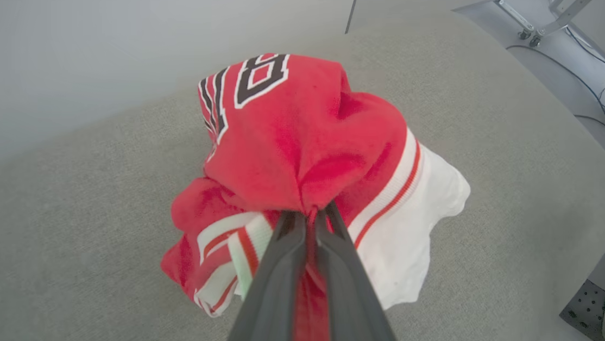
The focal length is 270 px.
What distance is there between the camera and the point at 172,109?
35.9 cm

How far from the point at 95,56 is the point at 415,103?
48.4 centimetres

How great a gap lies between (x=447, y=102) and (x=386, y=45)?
0.147 meters

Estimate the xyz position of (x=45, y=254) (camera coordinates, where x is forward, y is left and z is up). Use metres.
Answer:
(0.264, 0.251, -0.082)

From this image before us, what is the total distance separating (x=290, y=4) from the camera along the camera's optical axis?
49.0cm

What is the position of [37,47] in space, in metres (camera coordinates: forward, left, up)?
(0.337, 0.350, 0.161)

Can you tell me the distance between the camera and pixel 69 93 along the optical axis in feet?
1.356

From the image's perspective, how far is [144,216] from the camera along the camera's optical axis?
11.21 inches

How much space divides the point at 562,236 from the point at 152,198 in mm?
514

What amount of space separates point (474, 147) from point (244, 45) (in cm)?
44.7

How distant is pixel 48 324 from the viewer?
23.8 centimetres

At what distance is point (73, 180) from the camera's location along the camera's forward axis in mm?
302

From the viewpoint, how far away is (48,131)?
44.9cm

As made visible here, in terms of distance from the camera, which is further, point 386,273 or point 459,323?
point 459,323

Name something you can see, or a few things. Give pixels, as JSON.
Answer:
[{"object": "bunched jersey", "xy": [294, 145]}]

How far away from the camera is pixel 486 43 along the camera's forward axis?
488mm

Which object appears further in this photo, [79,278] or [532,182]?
[532,182]

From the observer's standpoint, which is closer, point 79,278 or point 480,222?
point 79,278
